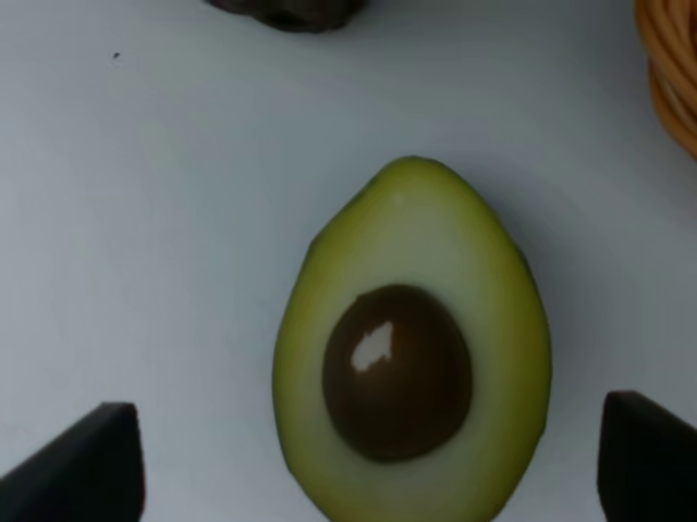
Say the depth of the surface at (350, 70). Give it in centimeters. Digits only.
21.4
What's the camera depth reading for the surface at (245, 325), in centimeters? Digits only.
20.6
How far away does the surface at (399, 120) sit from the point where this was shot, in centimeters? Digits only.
21.3
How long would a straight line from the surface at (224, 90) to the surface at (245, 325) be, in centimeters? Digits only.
7.5
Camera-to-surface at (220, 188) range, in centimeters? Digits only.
20.8
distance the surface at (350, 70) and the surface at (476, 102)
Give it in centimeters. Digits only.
4.3
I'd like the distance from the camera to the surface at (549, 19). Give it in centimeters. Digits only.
22.0
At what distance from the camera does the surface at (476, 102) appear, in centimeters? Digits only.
21.7
